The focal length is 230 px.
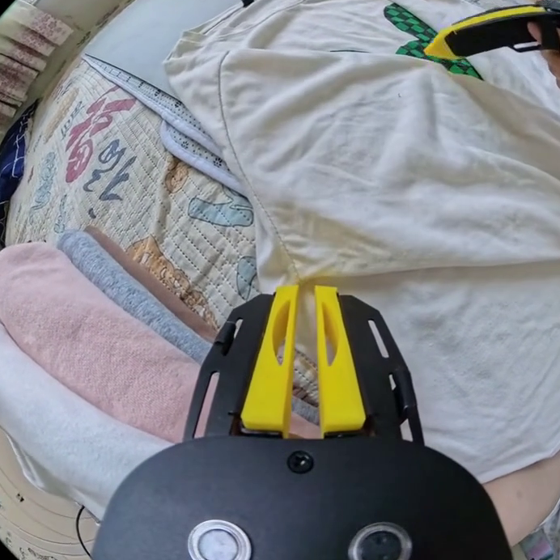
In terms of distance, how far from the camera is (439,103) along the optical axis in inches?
5.74

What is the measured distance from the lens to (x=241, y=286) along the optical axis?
0.776 feet

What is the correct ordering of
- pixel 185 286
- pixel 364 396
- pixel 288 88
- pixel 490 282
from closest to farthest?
pixel 364 396 < pixel 490 282 < pixel 288 88 < pixel 185 286

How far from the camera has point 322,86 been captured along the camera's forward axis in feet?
0.576

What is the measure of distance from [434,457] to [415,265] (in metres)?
0.161

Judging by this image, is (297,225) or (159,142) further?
(159,142)

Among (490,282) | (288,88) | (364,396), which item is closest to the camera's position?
(364,396)

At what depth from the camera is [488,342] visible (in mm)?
151

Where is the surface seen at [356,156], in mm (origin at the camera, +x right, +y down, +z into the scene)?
(66, -111, 178)

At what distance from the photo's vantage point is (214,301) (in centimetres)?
24.9

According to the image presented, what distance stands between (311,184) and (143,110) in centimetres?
33.6

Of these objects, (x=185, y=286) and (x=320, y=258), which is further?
(x=185, y=286)

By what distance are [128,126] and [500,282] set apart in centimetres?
54.7

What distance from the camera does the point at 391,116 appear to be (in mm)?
162

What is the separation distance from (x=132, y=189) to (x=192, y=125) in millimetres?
128

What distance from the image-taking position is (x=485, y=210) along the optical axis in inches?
5.84

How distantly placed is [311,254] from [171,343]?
140 mm

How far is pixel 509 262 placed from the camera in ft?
0.468

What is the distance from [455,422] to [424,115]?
31.0 centimetres

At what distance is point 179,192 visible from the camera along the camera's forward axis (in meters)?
0.258

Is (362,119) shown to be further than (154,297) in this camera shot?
No

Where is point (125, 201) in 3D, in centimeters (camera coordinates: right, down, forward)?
(-23.0, -11.5, 28.4)

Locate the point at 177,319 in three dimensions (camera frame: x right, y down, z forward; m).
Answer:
(-0.098, 0.037, 0.204)
